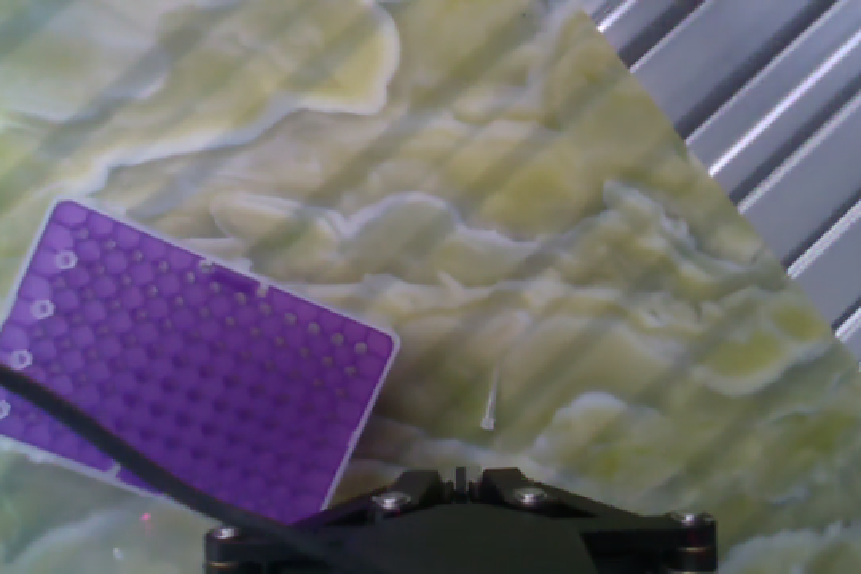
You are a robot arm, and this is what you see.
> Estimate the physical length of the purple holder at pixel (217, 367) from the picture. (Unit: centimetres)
12.1 centimetres
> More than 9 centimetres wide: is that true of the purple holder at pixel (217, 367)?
no
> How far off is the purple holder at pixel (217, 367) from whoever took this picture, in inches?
9.7 inches
